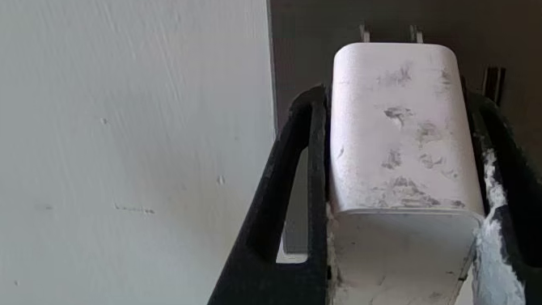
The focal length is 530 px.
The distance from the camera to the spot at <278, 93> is 14 cm.
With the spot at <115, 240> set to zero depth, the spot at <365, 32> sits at -6 cm.
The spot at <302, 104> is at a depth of 12 cm.
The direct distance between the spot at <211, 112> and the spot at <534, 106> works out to 9 cm.
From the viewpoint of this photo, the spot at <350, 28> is 13 cm away.
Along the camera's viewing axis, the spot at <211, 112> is 16 cm out.
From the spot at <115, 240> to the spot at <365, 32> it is 11 cm.
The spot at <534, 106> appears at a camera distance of 13 cm.
